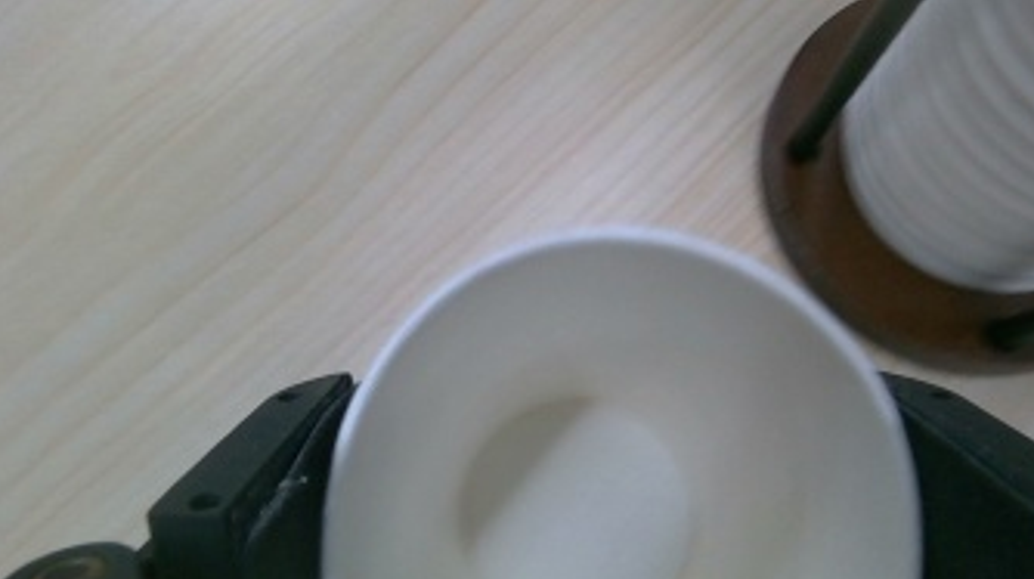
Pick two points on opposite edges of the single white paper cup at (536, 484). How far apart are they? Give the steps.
Physical span ~ 7.1 cm
Edge pixels: (332, 484), (911, 484)
Span in pixels = 911 - 332 = 579 px
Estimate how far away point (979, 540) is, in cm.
7.0
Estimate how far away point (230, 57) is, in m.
0.18
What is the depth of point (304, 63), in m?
0.18
